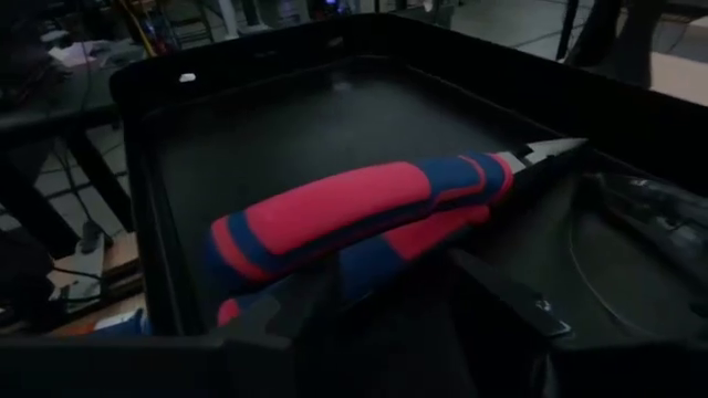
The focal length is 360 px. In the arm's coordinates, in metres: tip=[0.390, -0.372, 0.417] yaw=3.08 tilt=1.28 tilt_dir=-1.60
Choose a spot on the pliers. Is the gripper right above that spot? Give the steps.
Pliers: at (354, 216)
Where the gripper would land: (390, 261)
Offset right in the image: about -0.009 m
Offset up in the image: about -0.002 m
Image right, in the arm's axes = (cos(yaw), sin(yaw)) = (cos(3.08), sin(3.08)) = (-0.998, 0.062)
Image up, in the arm's axes = (-sin(yaw), cos(yaw)) = (-0.062, -0.998)
Move = offset right * image right + offset up * image up = -0.009 * (-0.998, 0.062) + (-0.002) * (-0.062, -0.998) = (0.009, 0.001) m
Target = tip + move = (0.390, -0.372) + (0.009, 0.001) = (0.399, -0.371) m
Length of the move = sqrt(0.009^2 + 0.001^2) = 0.009 m
Lined up (within 0.02 m)? 0.009 < 0.02, so yes
